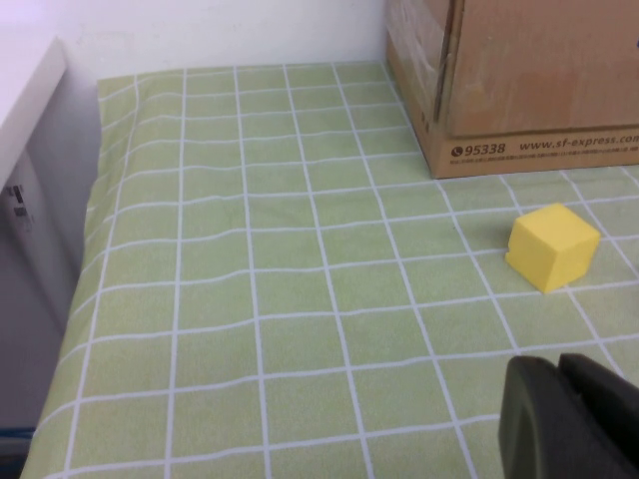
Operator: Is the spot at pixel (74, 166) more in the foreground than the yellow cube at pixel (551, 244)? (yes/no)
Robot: No.
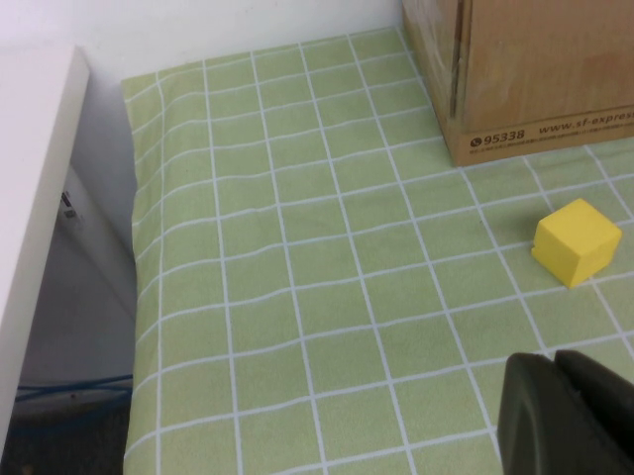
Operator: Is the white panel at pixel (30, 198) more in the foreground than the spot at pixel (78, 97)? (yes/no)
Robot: Yes.
